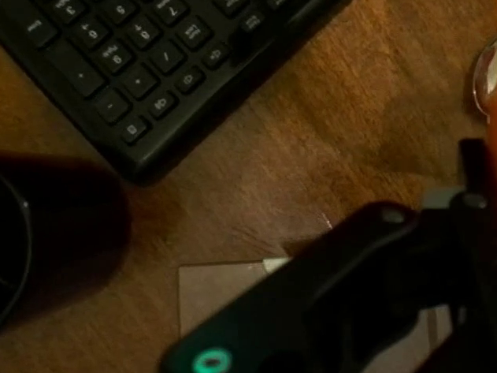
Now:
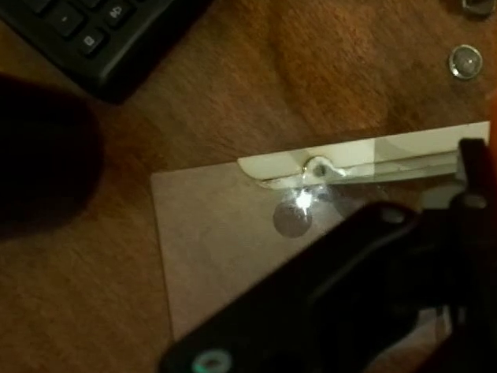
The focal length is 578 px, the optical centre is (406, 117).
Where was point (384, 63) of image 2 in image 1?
[407, 168]
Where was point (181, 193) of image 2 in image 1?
[205, 288]
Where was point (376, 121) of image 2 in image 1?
hidden
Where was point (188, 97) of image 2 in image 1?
[217, 184]
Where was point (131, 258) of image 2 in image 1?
[145, 337]
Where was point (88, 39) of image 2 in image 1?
[131, 128]
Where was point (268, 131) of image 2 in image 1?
[290, 224]
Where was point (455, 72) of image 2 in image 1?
hidden
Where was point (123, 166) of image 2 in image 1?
[147, 246]
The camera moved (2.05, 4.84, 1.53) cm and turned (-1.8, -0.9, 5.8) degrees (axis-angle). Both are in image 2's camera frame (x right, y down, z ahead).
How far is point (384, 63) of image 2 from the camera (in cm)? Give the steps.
Match in image 1: (407, 168)
Lens distortion: small
Without the rotation = (407, 168) rotated by (1.8, 0.9, -5.8) degrees = (420, 149)
Parallax in y = 149 - 63 = 86 px
Pixels from centre = 149 - 117 = 32 px
Depth = (focal length * move down - pixels from centre * move ahead) / parallax = (578 * 4.84 - 32 * 1.53) / 86 = (2797.52 - 48.96) / 86 = 2748.56 / 86 = 32.0 cm
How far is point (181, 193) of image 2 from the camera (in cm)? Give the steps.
Match in image 1: (205, 288)
Lens distortion: small
Without the rotation = (205, 288) rotated by (1.8, 0.9, -5.8) degrees = (234, 286)
Parallax in y = 286 - 193 = 93 px
Pixels from centre = 286 - 117 = 169 px
Depth = (focal length * move down - pixels from centre * move ahead) / parallax = (578 * 4.84 - 169 * 1.53) / 93 = (2797.52 - 258.57) / 93 = 2538.95 / 93 = 27.3 cm
